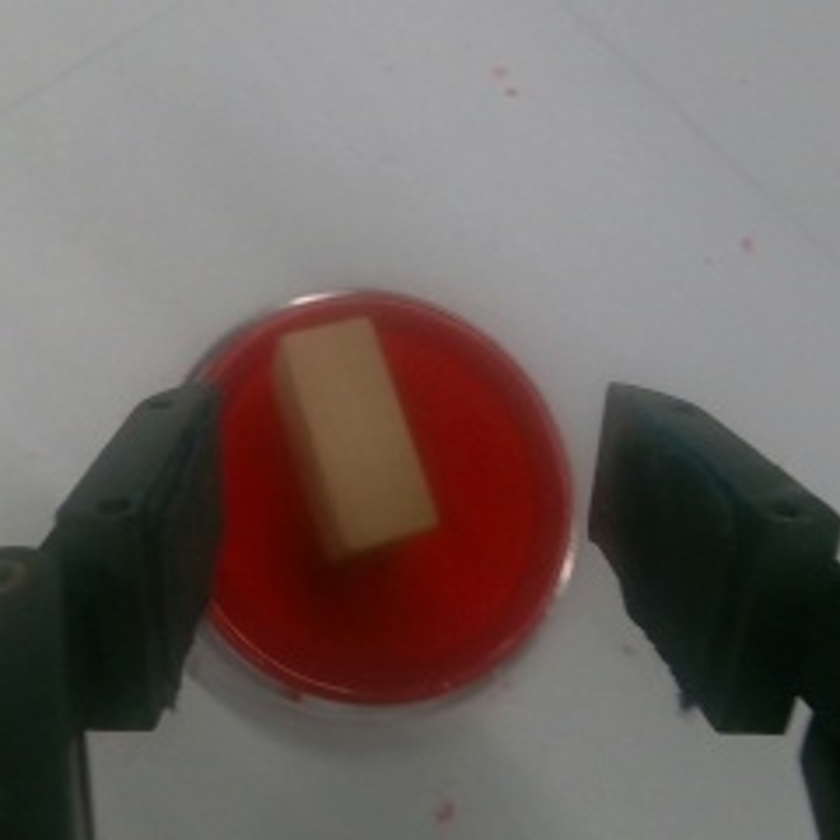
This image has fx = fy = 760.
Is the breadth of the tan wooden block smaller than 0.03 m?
Yes

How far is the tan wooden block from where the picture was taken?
0.116 m or so.

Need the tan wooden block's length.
Around 0.035 m long.

